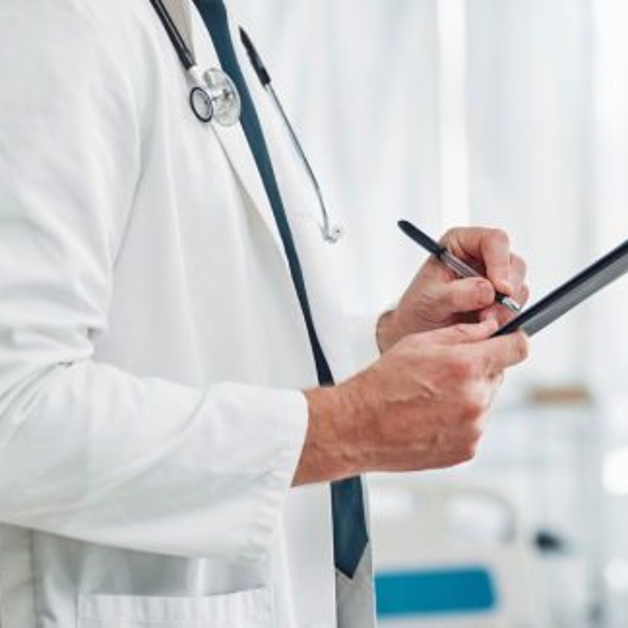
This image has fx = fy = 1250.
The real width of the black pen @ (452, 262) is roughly 0.9 cm.
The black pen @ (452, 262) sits 107.9 cm from the camera.
